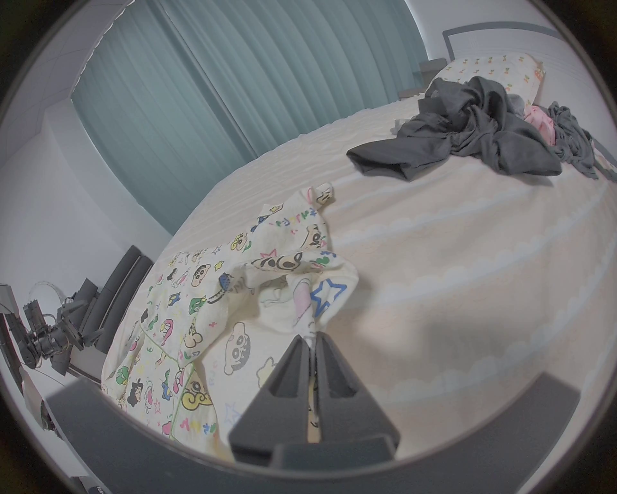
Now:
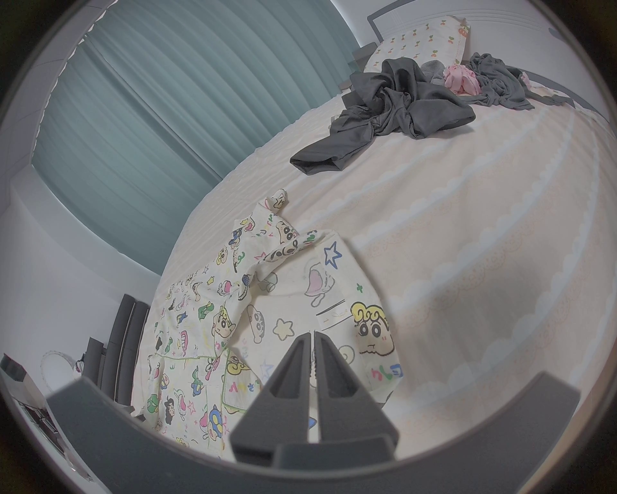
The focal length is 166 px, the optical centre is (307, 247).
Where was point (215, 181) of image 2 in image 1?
[250, 157]
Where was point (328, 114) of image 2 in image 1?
[389, 117]
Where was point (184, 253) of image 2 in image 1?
[199, 223]
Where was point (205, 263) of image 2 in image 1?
[218, 242]
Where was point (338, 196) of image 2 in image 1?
[406, 212]
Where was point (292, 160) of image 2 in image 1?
[350, 153]
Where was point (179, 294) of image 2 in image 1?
[181, 266]
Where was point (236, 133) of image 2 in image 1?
[283, 115]
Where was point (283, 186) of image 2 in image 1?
[329, 180]
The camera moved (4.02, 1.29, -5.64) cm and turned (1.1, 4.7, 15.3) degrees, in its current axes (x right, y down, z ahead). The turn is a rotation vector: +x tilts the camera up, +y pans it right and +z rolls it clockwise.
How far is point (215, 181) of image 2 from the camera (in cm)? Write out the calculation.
Match in image 1: (250, 157)
Lens distortion: too large to triangulate
Estimated depth ≈ 130.8 cm
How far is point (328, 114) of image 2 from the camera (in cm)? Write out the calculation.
Match in image 1: (389, 117)
Lens distortion: too large to triangulate
Estimated depth ≈ 58.6 cm
